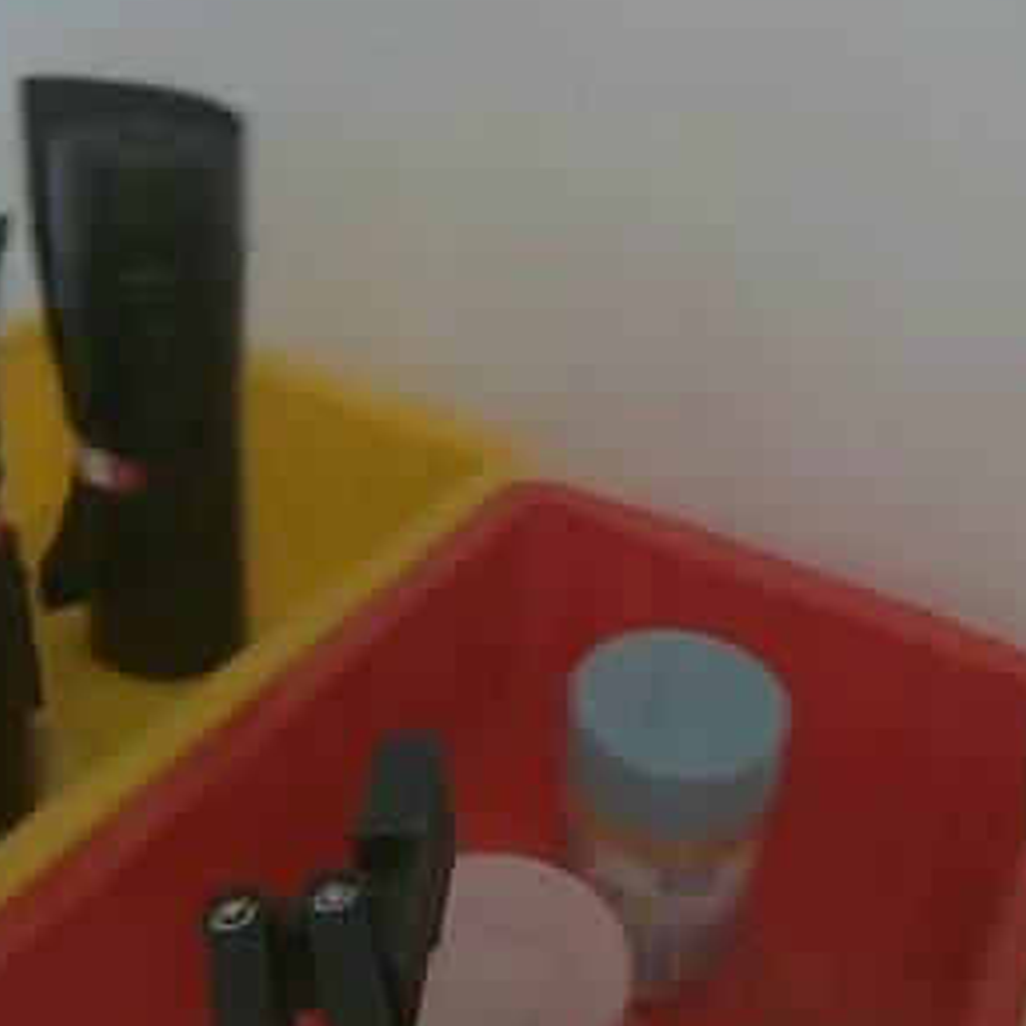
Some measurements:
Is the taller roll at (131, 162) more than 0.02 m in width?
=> Yes
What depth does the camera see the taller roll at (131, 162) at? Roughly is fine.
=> 0.31 m
